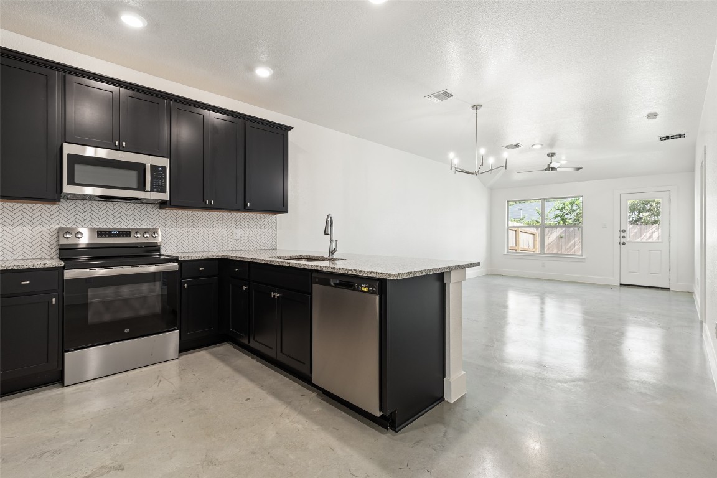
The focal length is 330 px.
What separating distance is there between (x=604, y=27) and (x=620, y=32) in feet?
0.57

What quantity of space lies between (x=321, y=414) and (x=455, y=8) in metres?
2.89

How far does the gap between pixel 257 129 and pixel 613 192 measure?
803 centimetres

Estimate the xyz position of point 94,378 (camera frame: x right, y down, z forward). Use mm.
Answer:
(-2075, 1092, 2564)

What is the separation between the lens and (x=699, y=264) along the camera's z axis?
4.70m

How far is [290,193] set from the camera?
4.38 meters

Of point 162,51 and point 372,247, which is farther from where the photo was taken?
point 372,247

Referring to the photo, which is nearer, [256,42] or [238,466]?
[238,466]

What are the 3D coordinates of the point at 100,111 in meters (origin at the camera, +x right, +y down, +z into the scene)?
(-2.18, -1.08, 2.75)

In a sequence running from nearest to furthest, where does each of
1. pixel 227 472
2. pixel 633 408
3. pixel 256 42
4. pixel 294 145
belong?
pixel 227 472
pixel 633 408
pixel 256 42
pixel 294 145

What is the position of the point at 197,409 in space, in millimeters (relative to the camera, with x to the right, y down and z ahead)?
(-1044, 1109, 2119)

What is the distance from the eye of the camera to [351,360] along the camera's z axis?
2023mm

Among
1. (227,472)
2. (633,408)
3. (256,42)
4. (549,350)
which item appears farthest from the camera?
(549,350)

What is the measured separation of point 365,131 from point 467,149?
2.11m

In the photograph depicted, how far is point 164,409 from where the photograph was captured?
211 cm

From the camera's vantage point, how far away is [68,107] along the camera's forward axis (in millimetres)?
2609

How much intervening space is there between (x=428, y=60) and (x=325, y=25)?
983mm

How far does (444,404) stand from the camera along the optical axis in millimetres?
2230

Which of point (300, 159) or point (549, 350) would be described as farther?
point (300, 159)

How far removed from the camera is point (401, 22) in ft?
8.04

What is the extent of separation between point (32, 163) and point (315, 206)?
2898mm

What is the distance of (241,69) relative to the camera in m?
3.19

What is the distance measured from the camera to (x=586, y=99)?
12.2 ft
